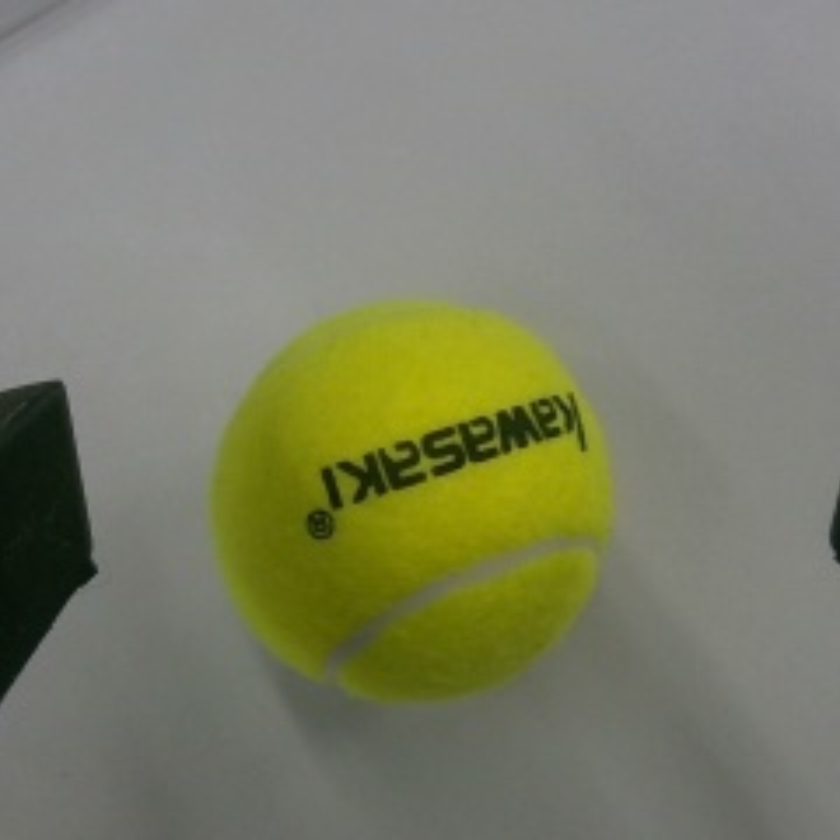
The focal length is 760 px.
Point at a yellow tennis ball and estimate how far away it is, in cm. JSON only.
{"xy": [414, 498], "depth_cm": 10.1}
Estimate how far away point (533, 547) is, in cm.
10.5
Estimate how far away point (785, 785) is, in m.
0.14
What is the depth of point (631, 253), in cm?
18.0
